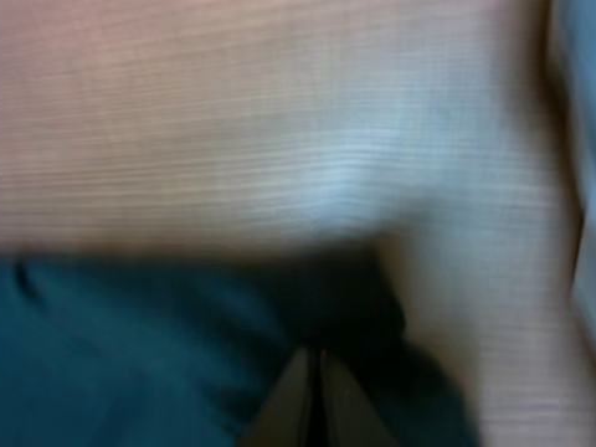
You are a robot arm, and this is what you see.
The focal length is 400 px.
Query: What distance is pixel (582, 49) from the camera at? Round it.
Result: 12 centimeters
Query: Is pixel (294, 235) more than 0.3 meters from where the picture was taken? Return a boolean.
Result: False
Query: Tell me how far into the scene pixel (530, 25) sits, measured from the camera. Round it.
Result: 18 centimeters
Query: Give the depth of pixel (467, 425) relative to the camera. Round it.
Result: 19 centimeters
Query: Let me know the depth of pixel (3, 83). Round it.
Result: 25 centimeters
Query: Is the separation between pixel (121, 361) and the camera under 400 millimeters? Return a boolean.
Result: True
